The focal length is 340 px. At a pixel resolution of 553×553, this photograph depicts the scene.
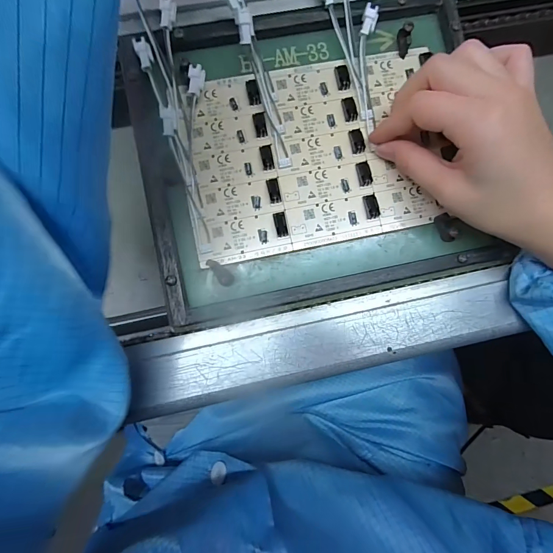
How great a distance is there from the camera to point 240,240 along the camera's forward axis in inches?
9.53

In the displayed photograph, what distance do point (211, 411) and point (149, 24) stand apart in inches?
15.14

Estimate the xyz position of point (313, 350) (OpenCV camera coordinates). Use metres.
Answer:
(0.026, 0.049, 0.226)

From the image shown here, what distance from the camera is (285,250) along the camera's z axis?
0.241 meters

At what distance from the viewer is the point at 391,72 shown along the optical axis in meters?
0.246

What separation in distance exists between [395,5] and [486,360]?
58.2 cm

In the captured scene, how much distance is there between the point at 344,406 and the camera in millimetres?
445

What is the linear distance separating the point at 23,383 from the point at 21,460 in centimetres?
3.6

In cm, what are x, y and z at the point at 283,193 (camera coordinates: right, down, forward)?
(0.6, -5.9, 24.2)

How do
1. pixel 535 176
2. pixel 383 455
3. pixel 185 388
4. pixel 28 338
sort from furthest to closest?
1. pixel 383 455
2. pixel 185 388
3. pixel 535 176
4. pixel 28 338

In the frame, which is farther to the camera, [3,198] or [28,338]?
[28,338]

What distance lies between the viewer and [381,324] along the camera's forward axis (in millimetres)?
227

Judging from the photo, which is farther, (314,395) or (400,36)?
(314,395)

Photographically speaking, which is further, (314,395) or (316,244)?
(314,395)

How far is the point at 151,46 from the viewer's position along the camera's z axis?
23.7cm

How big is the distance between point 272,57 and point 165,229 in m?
0.147

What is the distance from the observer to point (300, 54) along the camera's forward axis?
0.249 metres

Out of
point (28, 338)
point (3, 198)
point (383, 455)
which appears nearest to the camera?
point (3, 198)

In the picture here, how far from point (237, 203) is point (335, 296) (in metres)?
0.095

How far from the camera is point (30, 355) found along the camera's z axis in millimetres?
159

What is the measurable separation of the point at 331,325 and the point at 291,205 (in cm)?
8.9

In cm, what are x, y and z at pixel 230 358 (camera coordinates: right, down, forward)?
(-2.9, 5.4, 22.7)

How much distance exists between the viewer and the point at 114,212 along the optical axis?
1.099ft
